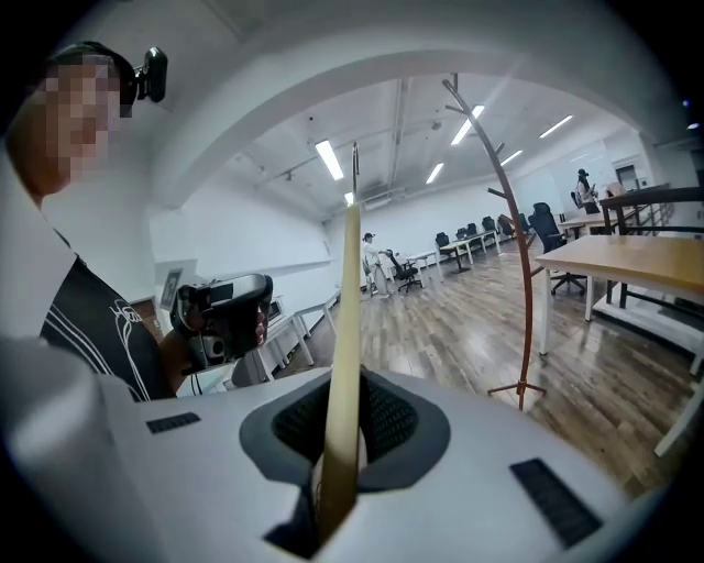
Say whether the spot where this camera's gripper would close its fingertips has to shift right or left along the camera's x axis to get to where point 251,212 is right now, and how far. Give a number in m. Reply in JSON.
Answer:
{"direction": "left", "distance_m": 1.605}

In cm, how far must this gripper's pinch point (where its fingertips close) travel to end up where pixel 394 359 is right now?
175.5

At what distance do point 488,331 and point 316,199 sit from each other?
488.7 centimetres

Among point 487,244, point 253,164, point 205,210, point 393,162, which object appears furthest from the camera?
point 487,244

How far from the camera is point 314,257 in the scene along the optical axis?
4468mm

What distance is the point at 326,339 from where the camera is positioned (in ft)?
9.053

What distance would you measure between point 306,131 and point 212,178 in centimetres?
151.8

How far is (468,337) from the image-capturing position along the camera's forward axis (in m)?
1.458

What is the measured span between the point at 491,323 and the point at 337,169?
3.303 metres

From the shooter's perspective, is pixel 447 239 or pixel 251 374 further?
pixel 447 239

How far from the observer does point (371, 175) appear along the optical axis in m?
4.237

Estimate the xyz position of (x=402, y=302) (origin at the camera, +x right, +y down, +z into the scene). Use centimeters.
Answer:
(101.8, 39.4, 328.4)

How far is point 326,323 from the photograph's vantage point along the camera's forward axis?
359.4 centimetres

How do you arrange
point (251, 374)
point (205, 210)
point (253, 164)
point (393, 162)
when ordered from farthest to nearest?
1. point (393, 162)
2. point (253, 164)
3. point (205, 210)
4. point (251, 374)

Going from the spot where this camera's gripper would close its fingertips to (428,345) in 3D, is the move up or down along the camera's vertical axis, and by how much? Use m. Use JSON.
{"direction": "down", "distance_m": 0.611}

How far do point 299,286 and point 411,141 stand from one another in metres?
4.291

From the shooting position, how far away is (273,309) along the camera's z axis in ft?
5.904

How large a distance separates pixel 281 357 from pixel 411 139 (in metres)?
5.151

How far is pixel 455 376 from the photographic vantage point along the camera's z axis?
1078mm

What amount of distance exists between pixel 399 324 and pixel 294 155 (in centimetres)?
330.1

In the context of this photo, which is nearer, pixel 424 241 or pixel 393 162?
pixel 393 162

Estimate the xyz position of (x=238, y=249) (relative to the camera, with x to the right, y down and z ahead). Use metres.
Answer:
(-1.512, -0.460, 1.934)

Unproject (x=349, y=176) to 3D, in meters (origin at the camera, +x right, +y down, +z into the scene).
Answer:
(-0.072, -2.828, 3.932)

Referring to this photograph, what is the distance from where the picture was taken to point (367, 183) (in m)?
4.637

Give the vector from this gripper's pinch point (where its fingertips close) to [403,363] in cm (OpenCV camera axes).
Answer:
(51.3, 73.7, 140.7)

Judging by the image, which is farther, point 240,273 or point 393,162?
point 393,162

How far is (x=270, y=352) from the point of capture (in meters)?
2.039
